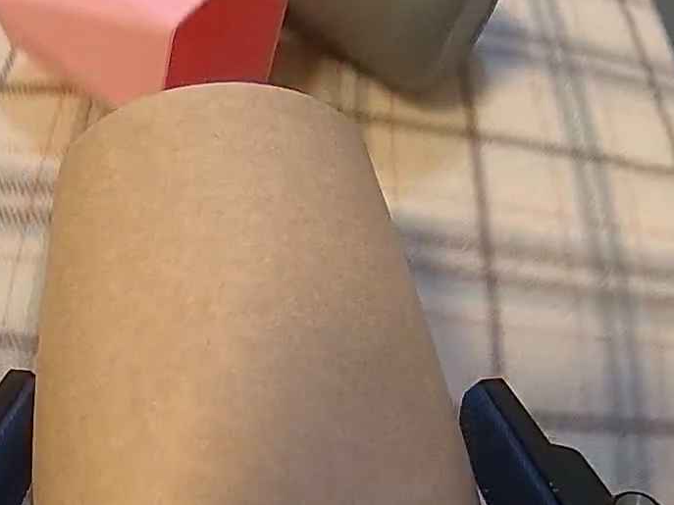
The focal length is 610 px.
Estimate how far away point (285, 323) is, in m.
0.087
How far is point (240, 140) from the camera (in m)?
0.103
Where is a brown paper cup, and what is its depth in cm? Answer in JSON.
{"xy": [249, 432], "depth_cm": 7.8}
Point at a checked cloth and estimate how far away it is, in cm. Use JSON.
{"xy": [549, 189], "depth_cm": 20.0}
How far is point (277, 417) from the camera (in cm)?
8.0
